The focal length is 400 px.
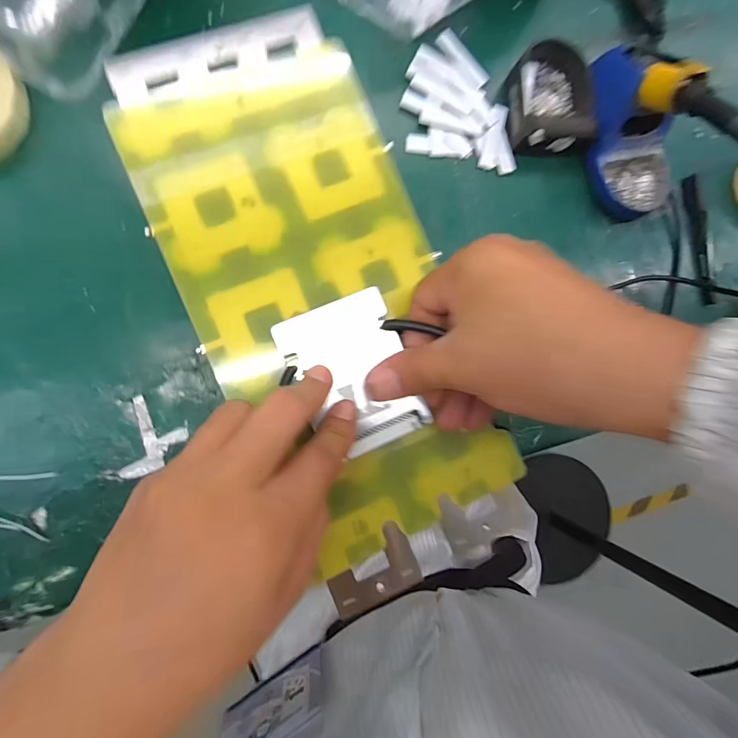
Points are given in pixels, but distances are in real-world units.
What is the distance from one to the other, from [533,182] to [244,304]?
336mm

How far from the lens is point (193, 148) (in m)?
0.21

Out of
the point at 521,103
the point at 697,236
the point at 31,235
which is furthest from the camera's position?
the point at 697,236

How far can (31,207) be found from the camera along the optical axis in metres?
0.35

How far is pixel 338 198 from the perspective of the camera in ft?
0.74

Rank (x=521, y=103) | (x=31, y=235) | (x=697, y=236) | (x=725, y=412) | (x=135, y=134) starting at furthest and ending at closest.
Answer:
(x=697, y=236), (x=521, y=103), (x=31, y=235), (x=135, y=134), (x=725, y=412)

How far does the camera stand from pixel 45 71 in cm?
25.1

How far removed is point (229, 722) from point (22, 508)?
23.6cm

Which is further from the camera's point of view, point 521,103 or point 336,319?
point 521,103

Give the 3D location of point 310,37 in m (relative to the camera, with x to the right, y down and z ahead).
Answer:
(-0.035, -0.195, 0.229)

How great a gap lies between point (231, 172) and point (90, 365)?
218mm

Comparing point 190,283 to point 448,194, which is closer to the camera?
point 190,283

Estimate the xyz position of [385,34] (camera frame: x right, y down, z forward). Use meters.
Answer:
(0.015, -0.325, 0.382)

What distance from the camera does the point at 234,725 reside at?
30.9 cm

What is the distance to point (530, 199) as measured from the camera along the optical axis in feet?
1.33

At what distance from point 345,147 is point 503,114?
25.4 centimetres

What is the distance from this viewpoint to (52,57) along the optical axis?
249 mm

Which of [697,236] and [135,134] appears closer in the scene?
[135,134]

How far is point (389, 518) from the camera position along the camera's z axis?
22.2 cm

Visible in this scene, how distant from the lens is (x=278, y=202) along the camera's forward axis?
8.69 inches

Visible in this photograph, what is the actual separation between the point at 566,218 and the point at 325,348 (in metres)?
0.33

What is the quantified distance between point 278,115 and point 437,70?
24.9cm

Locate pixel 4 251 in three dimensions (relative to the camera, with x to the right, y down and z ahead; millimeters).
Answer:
(-312, -101, 327)
